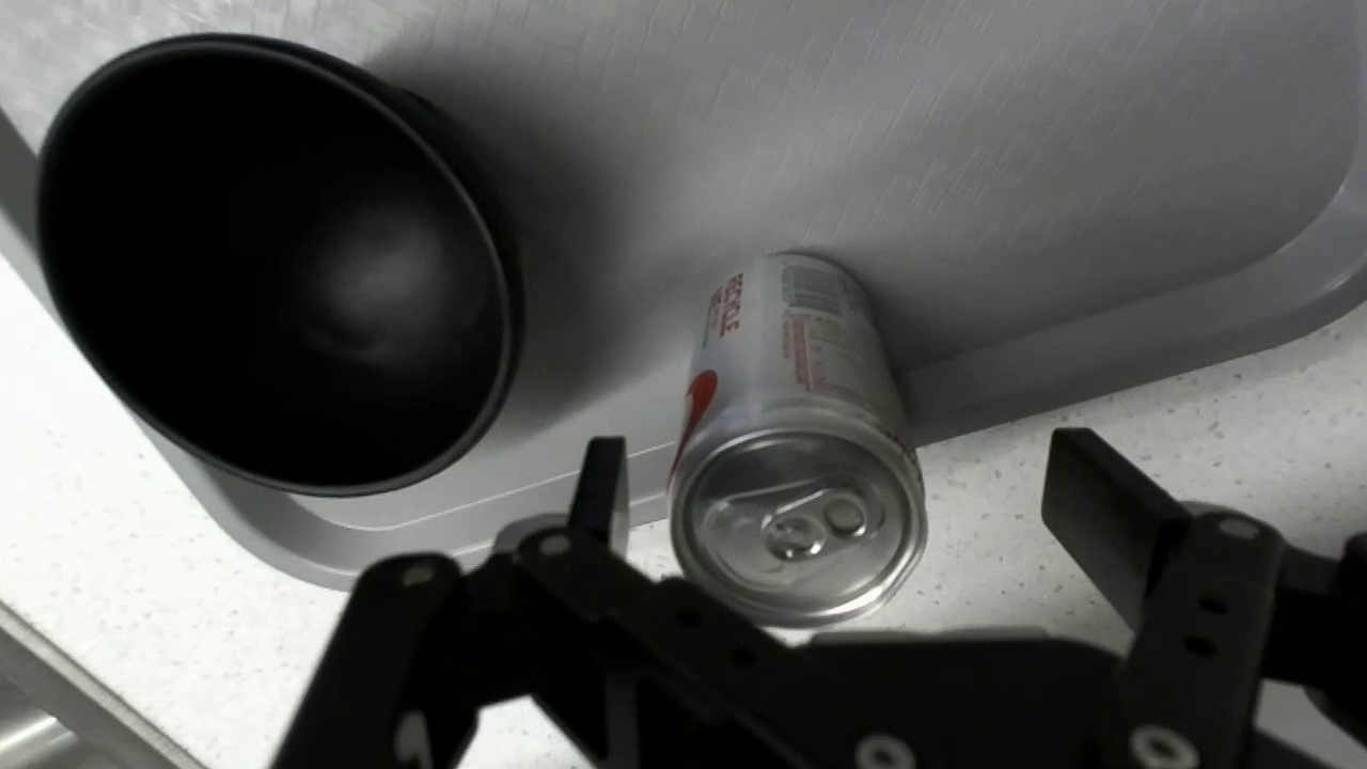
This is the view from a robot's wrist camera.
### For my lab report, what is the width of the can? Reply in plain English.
Around 4.9 centimetres, I'd say.

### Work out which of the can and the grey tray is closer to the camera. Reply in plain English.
The can is nearer.

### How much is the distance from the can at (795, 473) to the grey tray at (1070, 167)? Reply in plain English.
Somewhere around 13.9 centimetres.

